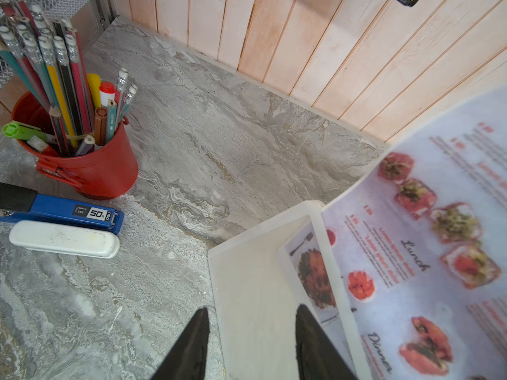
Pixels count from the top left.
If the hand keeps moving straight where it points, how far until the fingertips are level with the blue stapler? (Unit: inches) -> I'd say 5.7 inches.
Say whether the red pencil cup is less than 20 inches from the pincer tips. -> yes
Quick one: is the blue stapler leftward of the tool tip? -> yes
